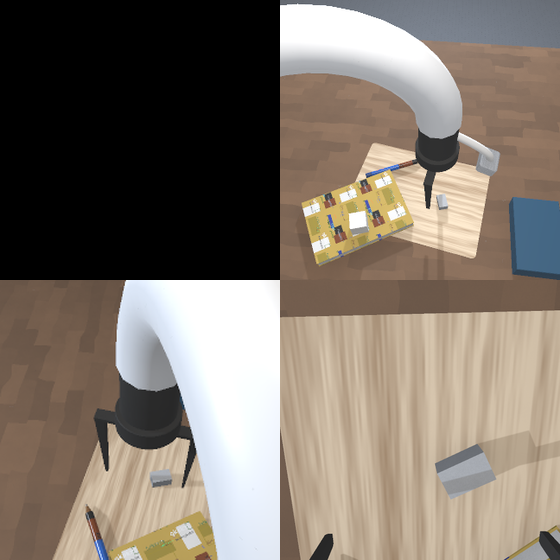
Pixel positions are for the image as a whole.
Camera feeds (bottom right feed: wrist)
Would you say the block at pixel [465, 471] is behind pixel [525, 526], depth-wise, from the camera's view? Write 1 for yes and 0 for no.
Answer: 0
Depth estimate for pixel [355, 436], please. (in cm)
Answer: ~14.7 cm
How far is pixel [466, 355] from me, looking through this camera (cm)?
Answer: ~13.7 cm
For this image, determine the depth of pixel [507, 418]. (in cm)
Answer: ~14.7 cm
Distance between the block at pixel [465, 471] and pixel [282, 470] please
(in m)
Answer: ~0.114 m
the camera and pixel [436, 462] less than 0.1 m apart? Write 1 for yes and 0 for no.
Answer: 0
